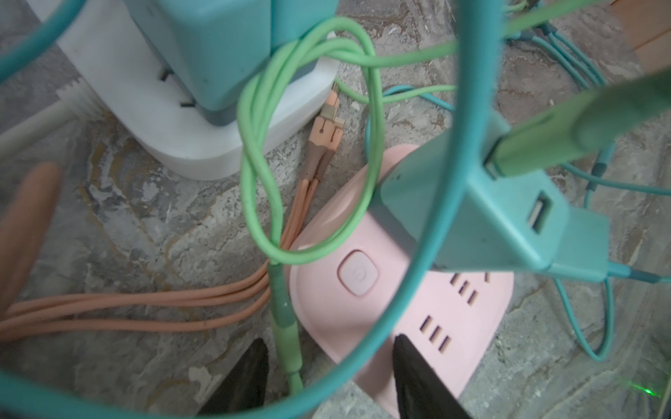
[request] Sweeping the button at [357, 271] closer to the white power strip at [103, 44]: fingers go on which side of the button at [357, 271], left or right, in the camera view? Format: JSON
[reply] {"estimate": "right"}
[request] If a scanner bar swept this photo starting at its right side, which would it pass over later, the white power strip or the button at [357, 271]? Format: JSON
[reply] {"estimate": "the white power strip"}
[request] If fog creeps into the image from the top edge, which of the white power strip or the button at [357, 271] is swallowed first? Format: JSON
[reply] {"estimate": "the white power strip"}
[request] If you cropped rows off the bottom of the photo one at a time, which of the button at [357, 271] or the white power strip would disappear first? Format: JSON
[reply] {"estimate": "the button"}
